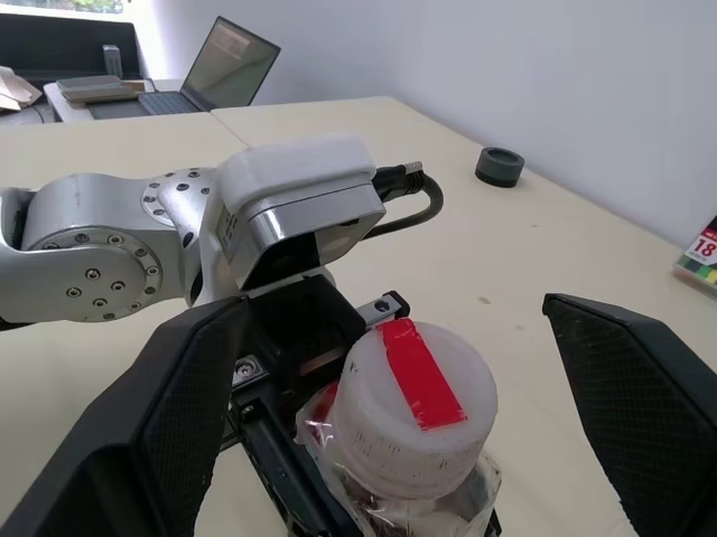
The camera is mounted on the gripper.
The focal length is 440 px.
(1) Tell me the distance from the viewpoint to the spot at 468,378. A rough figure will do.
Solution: The range from the camera to the spot at 468,378 is 0.11 m.
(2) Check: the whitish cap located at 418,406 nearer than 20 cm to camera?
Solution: Yes.
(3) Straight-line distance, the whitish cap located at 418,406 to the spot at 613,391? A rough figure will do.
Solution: Measured in 3D, the distance from the whitish cap located at 418,406 to the spot at 613,391 is 0.04 m.
